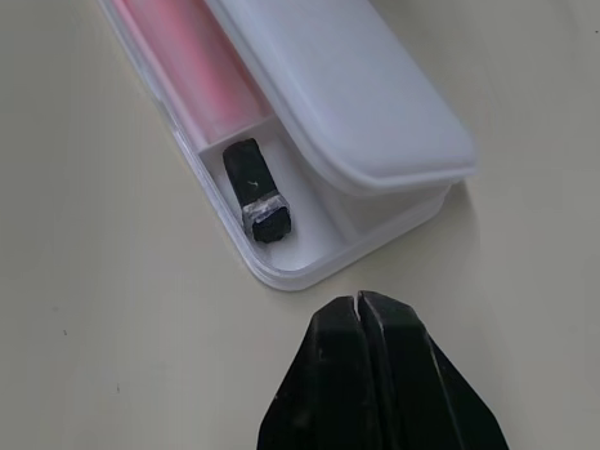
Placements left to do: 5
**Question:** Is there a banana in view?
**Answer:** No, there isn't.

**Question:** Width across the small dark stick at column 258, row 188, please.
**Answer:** Approx. 1.5 centimeters.

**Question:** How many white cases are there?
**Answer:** There is one white case.

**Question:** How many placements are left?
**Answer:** 5 placements

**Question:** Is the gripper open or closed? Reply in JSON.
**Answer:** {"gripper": "closed"}

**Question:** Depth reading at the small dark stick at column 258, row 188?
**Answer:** Approx. 18.5 centimeters.

